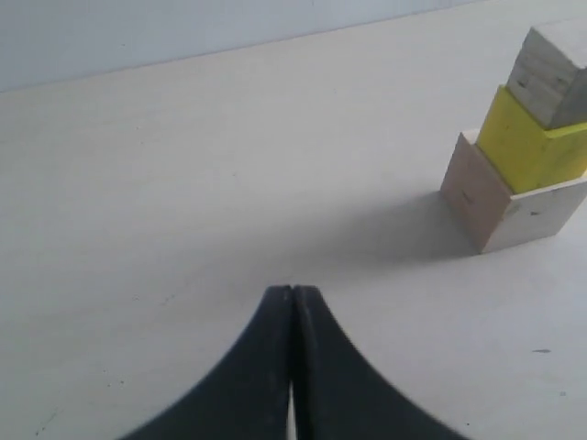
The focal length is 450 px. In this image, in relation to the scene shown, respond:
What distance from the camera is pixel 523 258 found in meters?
0.405

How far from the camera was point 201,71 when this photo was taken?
0.594 metres

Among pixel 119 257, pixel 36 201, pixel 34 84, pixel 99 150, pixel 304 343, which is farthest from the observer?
pixel 34 84

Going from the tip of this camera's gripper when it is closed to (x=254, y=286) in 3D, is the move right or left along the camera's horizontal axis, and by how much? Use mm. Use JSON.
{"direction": "left", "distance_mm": 34}

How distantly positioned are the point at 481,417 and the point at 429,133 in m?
0.294

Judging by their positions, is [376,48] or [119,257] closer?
[119,257]

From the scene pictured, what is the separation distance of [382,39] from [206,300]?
43.3 cm

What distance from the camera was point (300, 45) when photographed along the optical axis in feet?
2.043

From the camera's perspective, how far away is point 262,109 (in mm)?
543

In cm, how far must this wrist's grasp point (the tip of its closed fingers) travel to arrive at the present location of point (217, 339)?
26.7

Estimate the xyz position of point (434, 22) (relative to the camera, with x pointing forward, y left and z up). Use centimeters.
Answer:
(64.5, -20.2, 25.1)

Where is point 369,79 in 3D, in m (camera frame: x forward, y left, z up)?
(0.572, -0.098, 0.152)

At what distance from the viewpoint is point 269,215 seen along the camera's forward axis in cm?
44.3

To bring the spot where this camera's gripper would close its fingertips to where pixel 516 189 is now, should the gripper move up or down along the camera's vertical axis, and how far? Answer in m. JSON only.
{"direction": "up", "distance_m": 0.040}

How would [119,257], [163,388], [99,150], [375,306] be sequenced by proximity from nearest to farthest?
[163,388] < [375,306] < [119,257] < [99,150]

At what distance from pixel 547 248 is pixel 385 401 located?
40.4cm

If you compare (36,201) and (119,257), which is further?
(36,201)

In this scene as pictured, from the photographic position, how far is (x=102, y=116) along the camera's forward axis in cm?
54.3

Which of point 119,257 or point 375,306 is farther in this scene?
point 119,257

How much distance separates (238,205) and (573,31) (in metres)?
0.306

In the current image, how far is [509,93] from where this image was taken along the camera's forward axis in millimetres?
331

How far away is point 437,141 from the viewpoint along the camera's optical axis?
50.0cm

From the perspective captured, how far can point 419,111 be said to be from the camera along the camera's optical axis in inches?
20.93

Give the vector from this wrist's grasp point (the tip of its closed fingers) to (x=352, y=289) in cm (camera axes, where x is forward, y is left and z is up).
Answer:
(27.1, -5.1, -4.6)

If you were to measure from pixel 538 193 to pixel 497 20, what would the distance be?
15.48 inches

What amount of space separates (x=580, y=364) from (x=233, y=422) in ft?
1.237

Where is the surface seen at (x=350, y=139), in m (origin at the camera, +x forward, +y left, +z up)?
(0.506, -0.066, 0.067)
